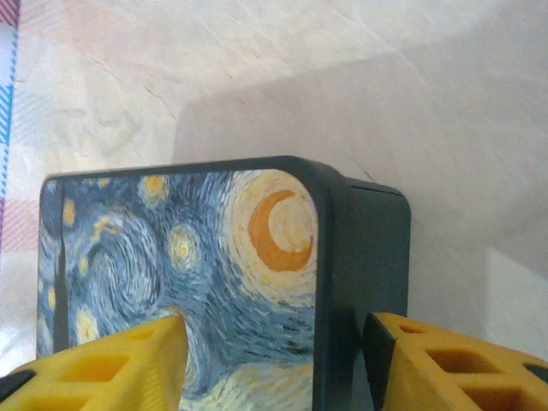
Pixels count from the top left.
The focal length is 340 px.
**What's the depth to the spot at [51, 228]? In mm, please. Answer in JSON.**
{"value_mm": 167}

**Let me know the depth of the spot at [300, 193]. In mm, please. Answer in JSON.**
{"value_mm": 77}

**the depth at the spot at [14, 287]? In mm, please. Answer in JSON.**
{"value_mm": 433}

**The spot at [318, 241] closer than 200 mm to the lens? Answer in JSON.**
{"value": true}

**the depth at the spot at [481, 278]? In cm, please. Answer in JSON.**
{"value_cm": 12.0}

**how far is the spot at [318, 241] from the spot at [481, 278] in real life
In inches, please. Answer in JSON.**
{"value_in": 3.2}

